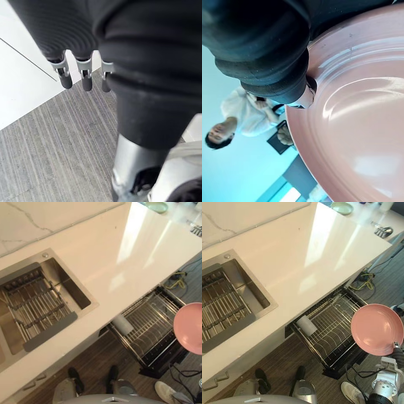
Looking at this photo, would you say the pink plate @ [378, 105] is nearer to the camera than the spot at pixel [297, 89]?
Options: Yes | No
No
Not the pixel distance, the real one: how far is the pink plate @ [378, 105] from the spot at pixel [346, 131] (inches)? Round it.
2 in
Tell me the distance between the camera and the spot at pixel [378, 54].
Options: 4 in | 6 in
4 in
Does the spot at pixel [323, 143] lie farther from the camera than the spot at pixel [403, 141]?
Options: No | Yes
Yes
